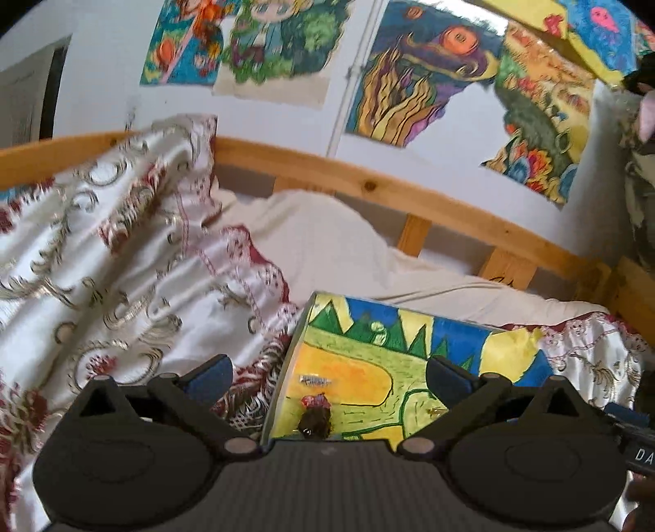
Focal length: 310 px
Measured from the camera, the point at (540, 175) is 520 mm away.
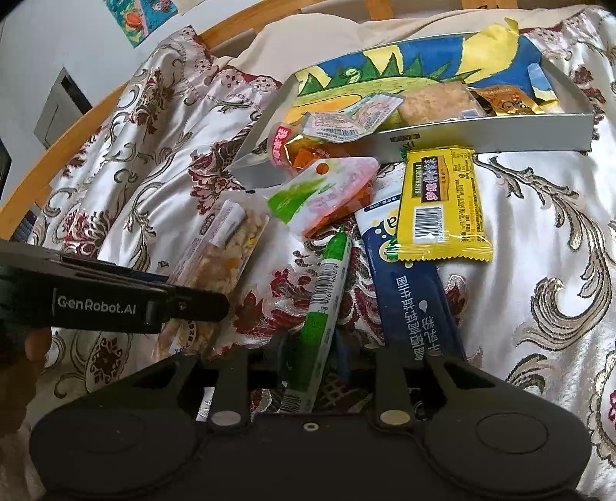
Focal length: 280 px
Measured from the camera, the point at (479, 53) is 258 mm away.
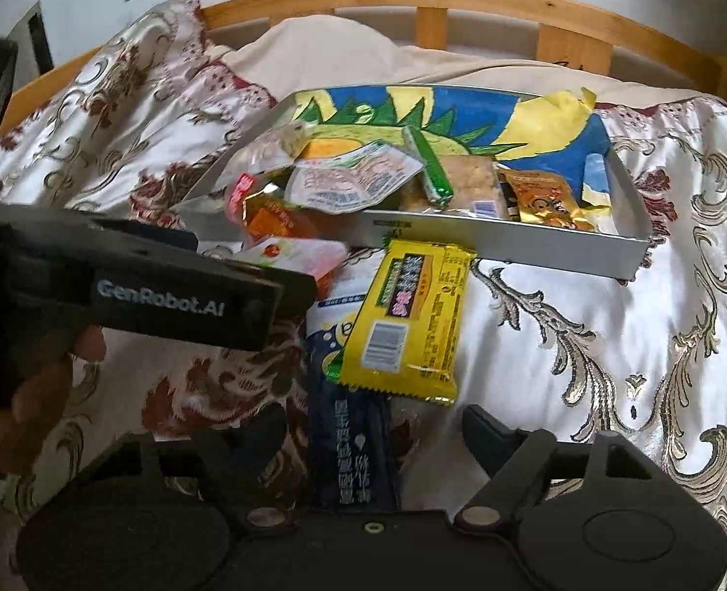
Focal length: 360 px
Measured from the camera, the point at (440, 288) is 191 mm away.
